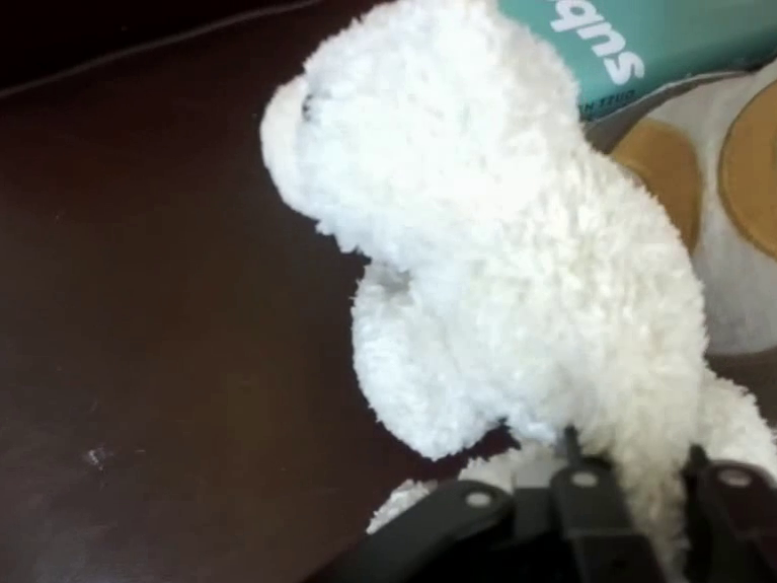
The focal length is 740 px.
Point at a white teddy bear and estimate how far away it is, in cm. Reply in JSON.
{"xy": [520, 275], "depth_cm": 14.9}
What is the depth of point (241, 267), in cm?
32.2
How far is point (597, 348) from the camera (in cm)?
14.5
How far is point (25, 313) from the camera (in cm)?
31.3
